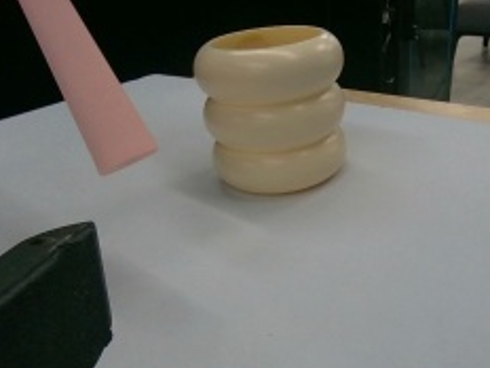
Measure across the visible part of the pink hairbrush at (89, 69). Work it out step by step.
Real size: about 2.4 cm
Opposite edges: (60, 84), (106, 62)
Size in pixels = sqrt((106 - 60)^2 + (84 - 62)^2) = 51 px
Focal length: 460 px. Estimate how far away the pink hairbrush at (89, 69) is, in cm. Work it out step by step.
Depth = focal length * real size / size in pixels = 460 * 2.4 / 51 = 21.6 cm
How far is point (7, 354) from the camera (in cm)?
6.3
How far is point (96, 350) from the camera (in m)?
0.086
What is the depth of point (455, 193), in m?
0.314
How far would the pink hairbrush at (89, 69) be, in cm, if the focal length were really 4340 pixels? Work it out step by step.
Depth = focal length * real size / size in pixels = 4340 * 2.4 / 51 = 204.2 cm
